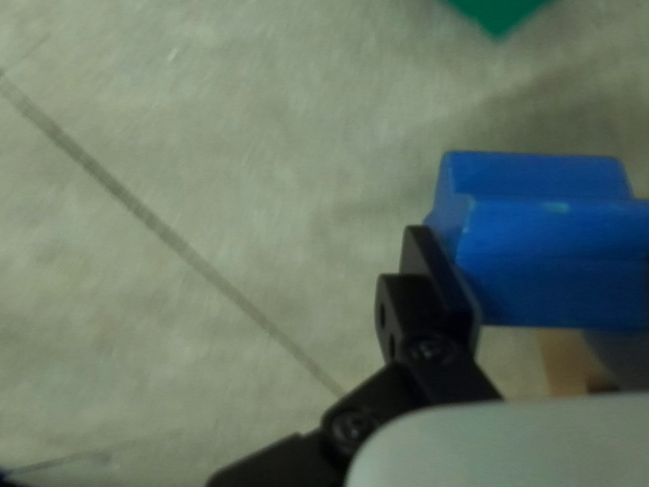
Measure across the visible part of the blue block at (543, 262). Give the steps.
True size: about 3.9 cm
Opposite edges: (541, 326), (549, 155)
Size in the image = sqrt((549 - 541)^2 + (326 - 155)^2) = 171 px
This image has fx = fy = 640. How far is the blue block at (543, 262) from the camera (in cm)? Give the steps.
Distance from the camera = focal length * true size / size in the image = 640 * 3.9 / 171 = 14.6 cm
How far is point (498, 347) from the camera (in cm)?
33.0
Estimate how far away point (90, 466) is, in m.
0.500
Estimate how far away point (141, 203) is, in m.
0.263
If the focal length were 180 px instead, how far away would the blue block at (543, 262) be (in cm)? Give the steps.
Distance from the camera = focal length * true size / size in the image = 180 * 3.9 / 171 = 4.1 cm
